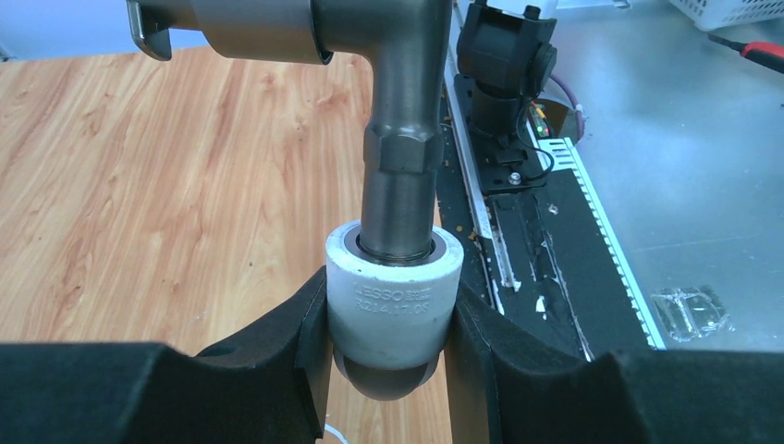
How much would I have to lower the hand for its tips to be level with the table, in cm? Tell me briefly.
The tool tip's height over the table is 20 centimetres.
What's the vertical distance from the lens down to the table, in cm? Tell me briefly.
The lens's height over the table is 34 centimetres.
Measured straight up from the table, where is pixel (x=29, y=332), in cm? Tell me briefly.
Measured up from the table, pixel (x=29, y=332) is at 0 centimetres.
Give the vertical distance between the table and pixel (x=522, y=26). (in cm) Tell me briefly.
Measured up from the table, pixel (x=522, y=26) is at 15 centimetres.
